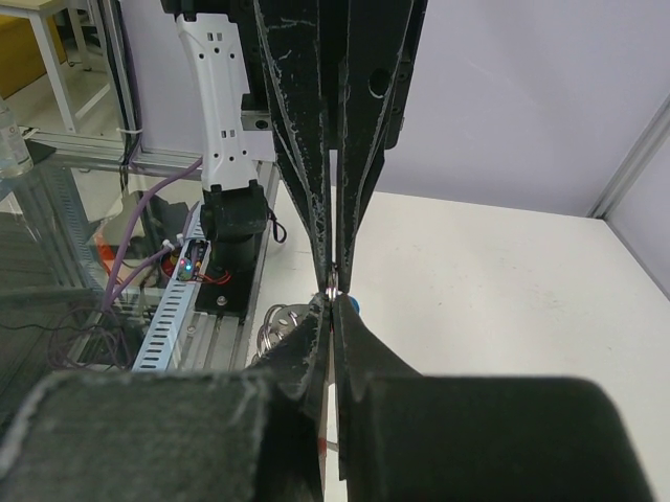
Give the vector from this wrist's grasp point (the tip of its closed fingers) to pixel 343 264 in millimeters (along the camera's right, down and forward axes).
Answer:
(4, -14, 8)

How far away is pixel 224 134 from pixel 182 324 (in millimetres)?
247

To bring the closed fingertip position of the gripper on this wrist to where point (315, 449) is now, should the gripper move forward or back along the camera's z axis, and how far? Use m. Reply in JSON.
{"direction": "back", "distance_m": 0.093}

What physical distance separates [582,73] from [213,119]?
0.66 m

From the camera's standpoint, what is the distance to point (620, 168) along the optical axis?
2.802 feet

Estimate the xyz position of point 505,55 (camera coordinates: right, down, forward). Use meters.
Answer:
(0.296, -0.348, 0.709)

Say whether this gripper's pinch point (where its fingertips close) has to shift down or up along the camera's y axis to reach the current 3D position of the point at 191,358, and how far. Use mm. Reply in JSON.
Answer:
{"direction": "down", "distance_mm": 109}

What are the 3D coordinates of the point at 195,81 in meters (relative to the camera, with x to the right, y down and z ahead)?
(-0.161, -0.197, 0.461)

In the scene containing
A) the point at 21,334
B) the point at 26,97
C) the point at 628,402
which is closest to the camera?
the point at 21,334

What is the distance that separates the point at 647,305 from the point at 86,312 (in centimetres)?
87.4

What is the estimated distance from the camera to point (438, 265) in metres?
0.69

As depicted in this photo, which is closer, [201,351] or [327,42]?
[327,42]

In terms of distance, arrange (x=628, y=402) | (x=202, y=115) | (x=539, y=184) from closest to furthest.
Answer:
(x=202, y=115) < (x=628, y=402) < (x=539, y=184)

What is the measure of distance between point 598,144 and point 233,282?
76.8cm

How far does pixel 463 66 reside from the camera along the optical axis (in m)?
0.72

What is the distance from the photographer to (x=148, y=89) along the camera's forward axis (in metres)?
0.75

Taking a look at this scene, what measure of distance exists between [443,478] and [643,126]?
100.6 centimetres

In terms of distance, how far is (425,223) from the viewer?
771 mm

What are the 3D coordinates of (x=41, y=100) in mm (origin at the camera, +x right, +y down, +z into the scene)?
(-1796, -931, 2452)

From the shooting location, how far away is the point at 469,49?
702mm

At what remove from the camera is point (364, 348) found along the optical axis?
92mm

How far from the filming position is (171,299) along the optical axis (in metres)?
0.56

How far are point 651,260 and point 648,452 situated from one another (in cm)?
44.0

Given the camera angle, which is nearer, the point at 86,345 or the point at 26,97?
the point at 86,345

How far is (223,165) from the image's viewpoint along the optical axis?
0.49 m

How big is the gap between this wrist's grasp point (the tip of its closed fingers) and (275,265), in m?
0.49
